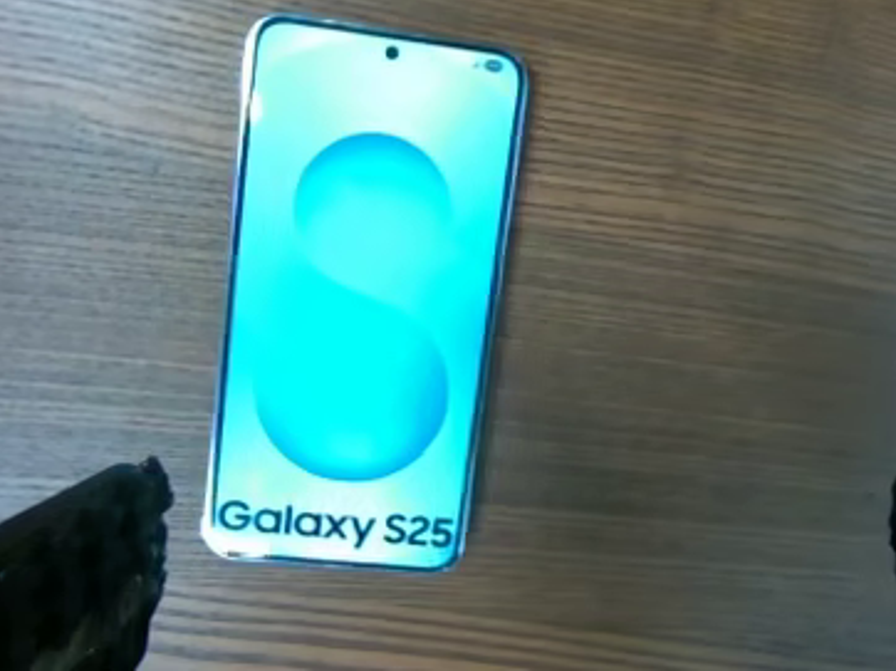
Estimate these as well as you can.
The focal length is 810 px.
**Question:** Width across the phone, please. I need it in mm. No need to be exact. Tell me briefly.
**Answer:** About 70mm across.

